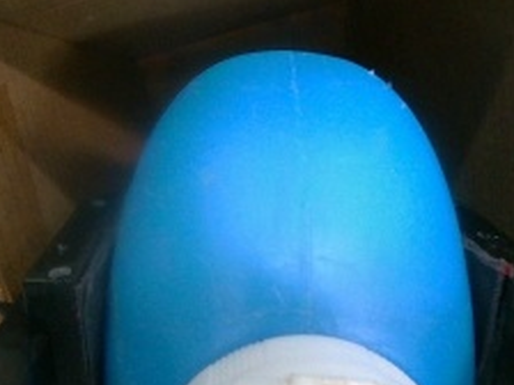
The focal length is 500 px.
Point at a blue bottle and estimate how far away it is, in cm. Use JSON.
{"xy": [290, 234], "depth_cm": 7.0}
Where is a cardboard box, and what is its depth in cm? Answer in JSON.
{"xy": [42, 24], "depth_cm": 10.4}
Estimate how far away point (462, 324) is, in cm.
7.5
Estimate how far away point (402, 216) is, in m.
0.074
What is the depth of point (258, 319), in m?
0.067
